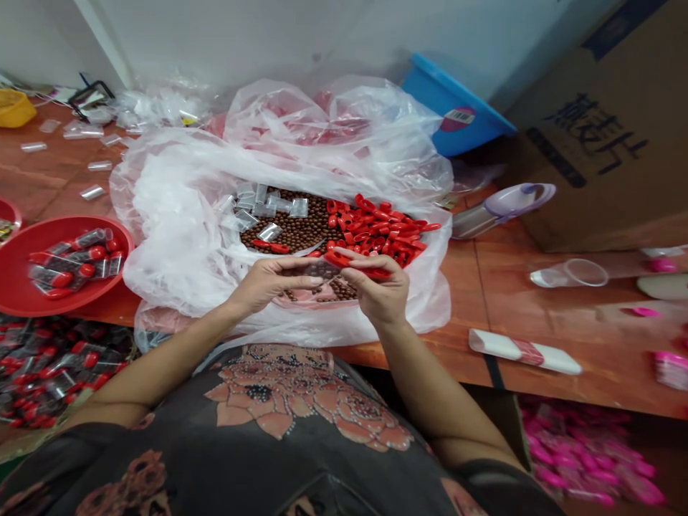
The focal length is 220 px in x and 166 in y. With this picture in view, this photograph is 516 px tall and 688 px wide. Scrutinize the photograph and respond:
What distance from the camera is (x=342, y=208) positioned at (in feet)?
1.665

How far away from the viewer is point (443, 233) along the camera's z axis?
519 mm

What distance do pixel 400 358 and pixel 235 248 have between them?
1.104 ft

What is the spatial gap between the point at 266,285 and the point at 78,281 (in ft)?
1.380

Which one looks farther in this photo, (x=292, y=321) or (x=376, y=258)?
(x=292, y=321)

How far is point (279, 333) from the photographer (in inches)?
13.07

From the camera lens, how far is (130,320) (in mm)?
324

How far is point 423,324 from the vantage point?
439 mm

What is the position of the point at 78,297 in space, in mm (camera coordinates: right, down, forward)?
(-495, 101, 296)

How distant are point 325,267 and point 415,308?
228mm

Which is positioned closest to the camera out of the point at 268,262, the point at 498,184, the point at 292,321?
the point at 268,262

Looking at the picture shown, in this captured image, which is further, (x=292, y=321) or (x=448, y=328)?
(x=448, y=328)

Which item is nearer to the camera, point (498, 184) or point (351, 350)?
point (351, 350)

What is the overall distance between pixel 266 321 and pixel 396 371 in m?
0.198

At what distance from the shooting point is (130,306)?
32.3cm

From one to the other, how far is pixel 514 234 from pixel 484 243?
92 millimetres

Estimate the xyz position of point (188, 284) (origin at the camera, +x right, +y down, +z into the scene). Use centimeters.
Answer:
(-23.8, 5.5, 29.9)

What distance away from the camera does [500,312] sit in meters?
0.566

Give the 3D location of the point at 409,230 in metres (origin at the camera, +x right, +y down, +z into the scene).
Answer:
(0.123, -0.075, 0.525)

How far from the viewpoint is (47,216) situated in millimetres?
347

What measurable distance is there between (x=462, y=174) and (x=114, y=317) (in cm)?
93.9

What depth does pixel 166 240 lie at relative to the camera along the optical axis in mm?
274

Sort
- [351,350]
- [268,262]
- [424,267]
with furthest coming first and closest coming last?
[424,267] → [351,350] → [268,262]
